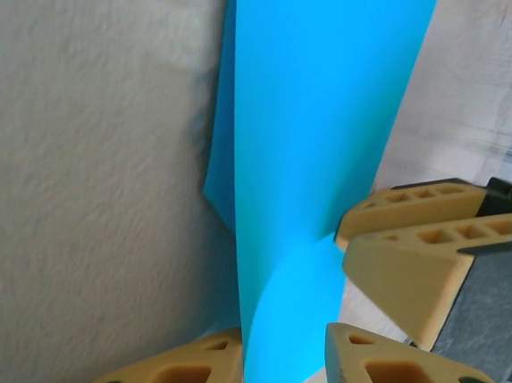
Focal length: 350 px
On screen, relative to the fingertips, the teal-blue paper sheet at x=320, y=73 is higher.
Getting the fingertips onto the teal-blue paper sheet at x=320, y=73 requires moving 9 mm right, 64 mm up and 32 mm forward.
